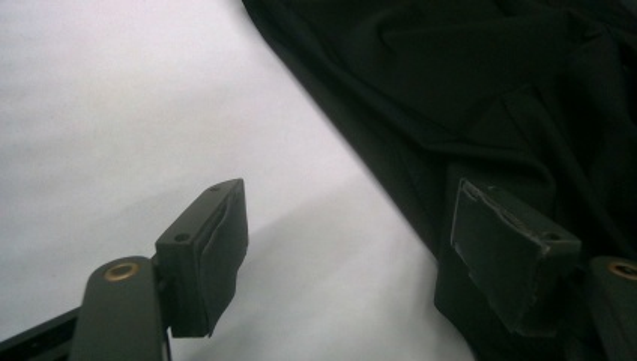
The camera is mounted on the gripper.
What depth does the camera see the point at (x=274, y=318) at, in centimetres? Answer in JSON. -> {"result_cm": 11.4}
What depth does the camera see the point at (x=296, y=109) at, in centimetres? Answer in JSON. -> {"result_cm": 16.1}
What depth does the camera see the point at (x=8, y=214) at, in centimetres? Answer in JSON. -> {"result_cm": 11.1}
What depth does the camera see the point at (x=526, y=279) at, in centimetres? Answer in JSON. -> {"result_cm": 6.6}
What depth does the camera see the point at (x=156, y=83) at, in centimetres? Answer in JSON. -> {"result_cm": 15.0}
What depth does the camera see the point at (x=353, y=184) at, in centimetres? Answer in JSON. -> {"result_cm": 14.7}
